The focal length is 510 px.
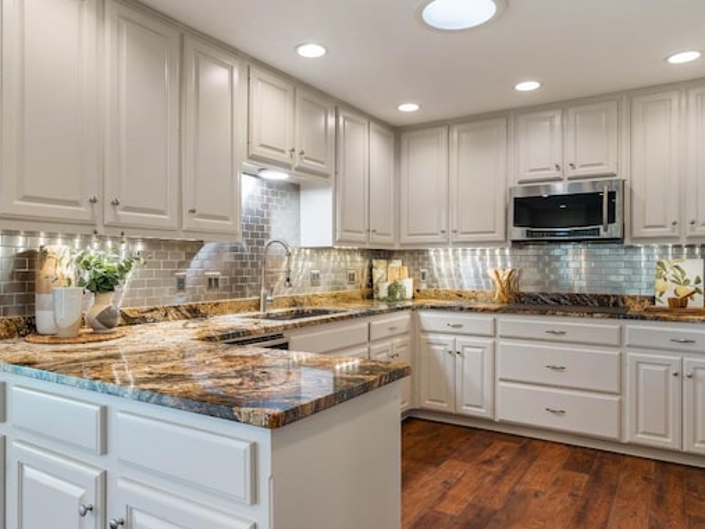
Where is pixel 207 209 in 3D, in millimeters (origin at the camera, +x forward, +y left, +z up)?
(2701, 763, 289)

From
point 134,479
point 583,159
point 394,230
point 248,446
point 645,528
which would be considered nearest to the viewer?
point 248,446

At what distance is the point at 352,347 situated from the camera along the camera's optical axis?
3.32m

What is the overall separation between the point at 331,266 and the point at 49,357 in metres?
2.67

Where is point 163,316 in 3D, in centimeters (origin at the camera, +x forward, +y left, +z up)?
(277, 103, -28)

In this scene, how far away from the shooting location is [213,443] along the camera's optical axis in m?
1.18

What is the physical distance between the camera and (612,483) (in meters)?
2.82

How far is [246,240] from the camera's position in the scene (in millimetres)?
3410

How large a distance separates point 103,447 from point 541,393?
114 inches

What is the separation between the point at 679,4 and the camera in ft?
7.80

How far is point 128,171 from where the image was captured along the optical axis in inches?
90.9

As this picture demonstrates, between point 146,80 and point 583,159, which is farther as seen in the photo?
point 583,159

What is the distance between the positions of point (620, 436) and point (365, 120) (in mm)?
2850

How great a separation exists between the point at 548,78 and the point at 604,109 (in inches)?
23.5

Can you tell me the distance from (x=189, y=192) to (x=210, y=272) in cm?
66

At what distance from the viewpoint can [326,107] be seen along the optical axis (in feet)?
11.9

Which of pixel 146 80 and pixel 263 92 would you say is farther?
pixel 263 92

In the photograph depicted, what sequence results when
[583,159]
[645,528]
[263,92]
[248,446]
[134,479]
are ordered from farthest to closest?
[583,159] > [263,92] > [645,528] > [134,479] > [248,446]

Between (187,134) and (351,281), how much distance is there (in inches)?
85.8

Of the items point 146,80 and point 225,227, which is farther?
point 225,227

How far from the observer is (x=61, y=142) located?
204 centimetres

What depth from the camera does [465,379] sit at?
3.75 m

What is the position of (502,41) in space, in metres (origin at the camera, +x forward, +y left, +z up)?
(2.76, -0.80, 1.19)
